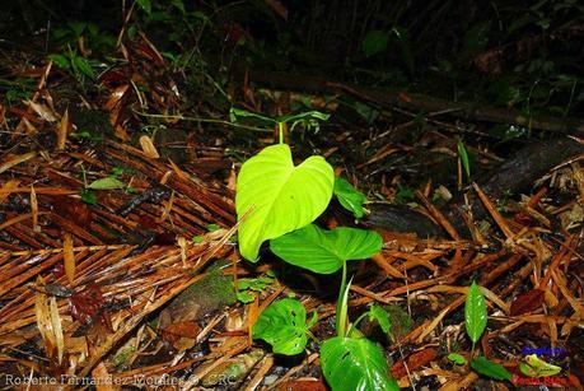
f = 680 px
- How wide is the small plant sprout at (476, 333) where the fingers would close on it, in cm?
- 5.9 cm
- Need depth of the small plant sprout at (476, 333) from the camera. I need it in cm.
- 103.4 cm
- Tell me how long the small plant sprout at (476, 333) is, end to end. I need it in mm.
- 145 mm
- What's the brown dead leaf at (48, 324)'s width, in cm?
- 3.5 cm
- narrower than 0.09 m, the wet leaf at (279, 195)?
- No
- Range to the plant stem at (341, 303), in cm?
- 97.3 cm
